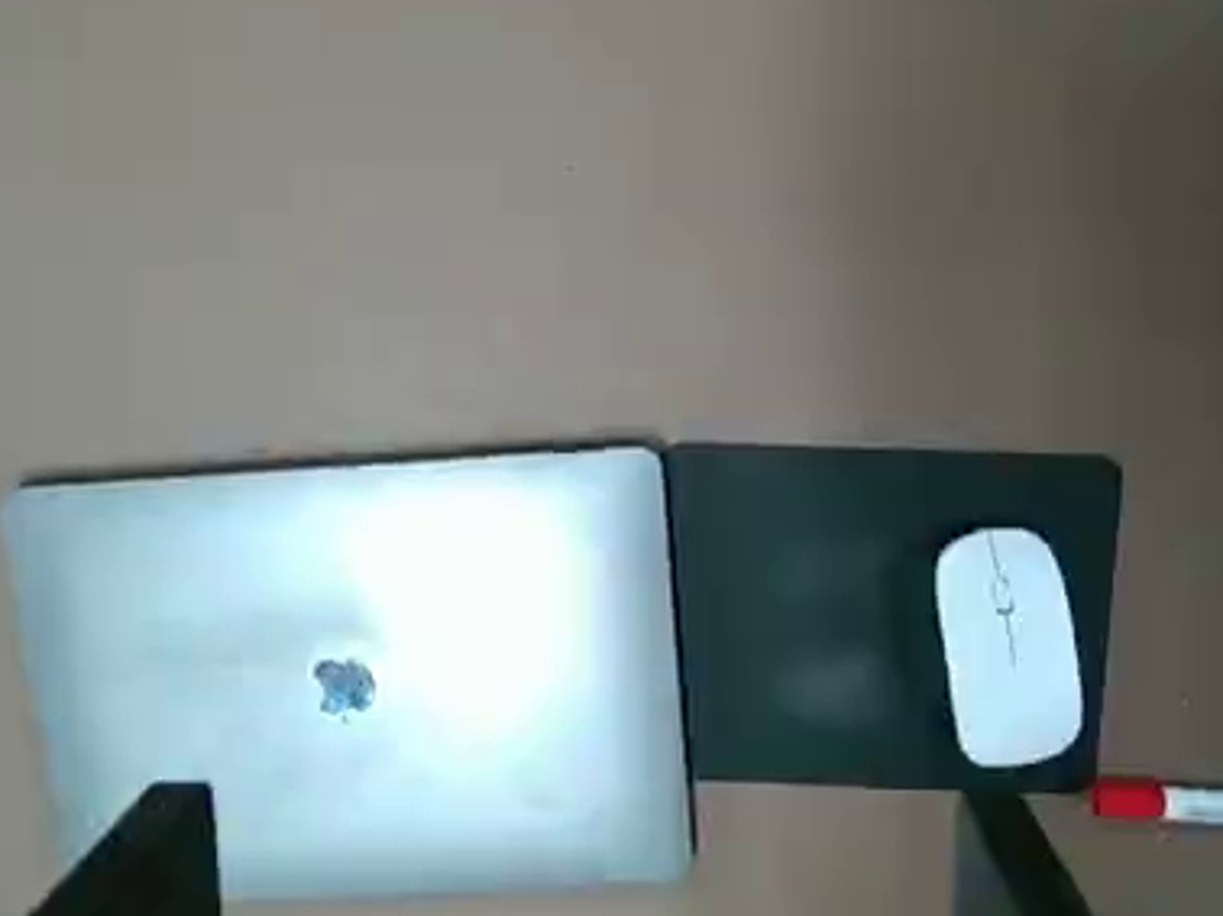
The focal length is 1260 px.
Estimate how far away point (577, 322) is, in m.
0.562
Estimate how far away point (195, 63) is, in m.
0.548
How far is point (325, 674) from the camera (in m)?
0.580
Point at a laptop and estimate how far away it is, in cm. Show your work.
Location: (409, 665)
Edge pixels: (38, 702), (677, 662)
Apparent size = √((677 − 38)² + (702 − 662)²) = 640 px
Physical size ≈ 30.3 cm
Distance from the camera = focal length × physical size / apparent size = 1260 × 30.3 / 640 = 59.7 cm
